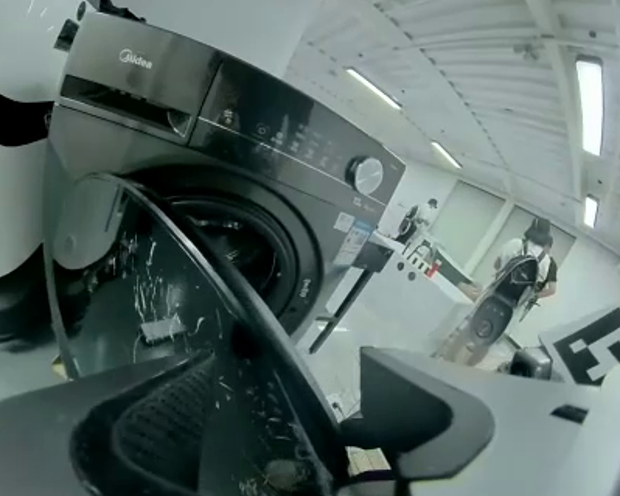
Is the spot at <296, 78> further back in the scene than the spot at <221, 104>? yes
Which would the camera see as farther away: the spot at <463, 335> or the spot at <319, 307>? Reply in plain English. The spot at <463, 335>, it's more distant.
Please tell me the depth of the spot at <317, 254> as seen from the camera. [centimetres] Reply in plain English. Depth: 45.5 centimeters.
